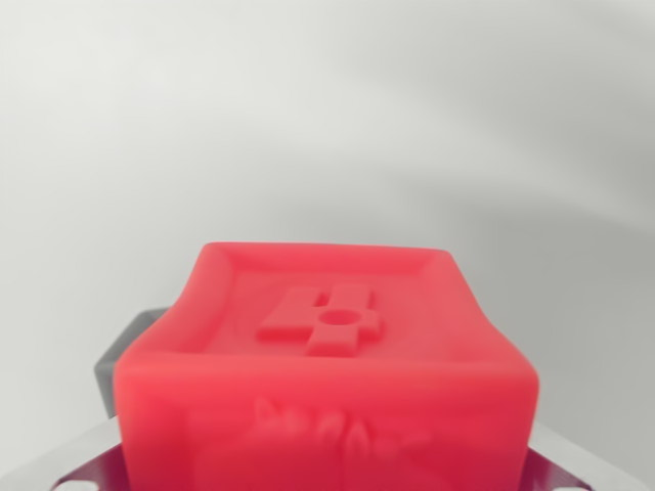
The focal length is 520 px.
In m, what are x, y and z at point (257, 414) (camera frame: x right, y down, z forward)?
(-0.010, 0.022, 0.069)

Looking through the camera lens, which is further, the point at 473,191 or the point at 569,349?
the point at 569,349

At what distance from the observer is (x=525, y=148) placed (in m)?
0.230

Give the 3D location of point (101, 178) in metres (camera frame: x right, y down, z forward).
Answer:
(-0.105, -0.031, 0.235)

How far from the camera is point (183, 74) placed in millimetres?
222

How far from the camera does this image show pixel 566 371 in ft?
0.856

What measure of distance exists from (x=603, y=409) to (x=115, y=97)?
0.278 m

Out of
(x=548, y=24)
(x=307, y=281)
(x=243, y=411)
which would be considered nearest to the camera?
(x=243, y=411)

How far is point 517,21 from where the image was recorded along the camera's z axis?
0.215m

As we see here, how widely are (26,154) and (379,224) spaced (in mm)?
161

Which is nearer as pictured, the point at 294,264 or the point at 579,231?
the point at 294,264

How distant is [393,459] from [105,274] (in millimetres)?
211

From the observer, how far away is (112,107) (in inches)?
8.90

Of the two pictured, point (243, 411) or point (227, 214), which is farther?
point (227, 214)

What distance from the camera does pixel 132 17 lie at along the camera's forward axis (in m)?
0.216

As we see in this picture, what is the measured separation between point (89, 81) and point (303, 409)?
0.676ft

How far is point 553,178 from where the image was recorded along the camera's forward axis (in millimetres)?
234

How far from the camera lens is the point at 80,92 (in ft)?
0.736

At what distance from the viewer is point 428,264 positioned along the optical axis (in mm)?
107

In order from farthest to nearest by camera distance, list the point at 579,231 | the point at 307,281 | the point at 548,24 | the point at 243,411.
the point at 579,231 → the point at 548,24 → the point at 307,281 → the point at 243,411

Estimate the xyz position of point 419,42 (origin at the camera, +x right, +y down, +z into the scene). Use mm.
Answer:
(35, -86, 218)

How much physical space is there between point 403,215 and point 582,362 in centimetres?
11.8

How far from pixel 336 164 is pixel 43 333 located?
16.6 centimetres
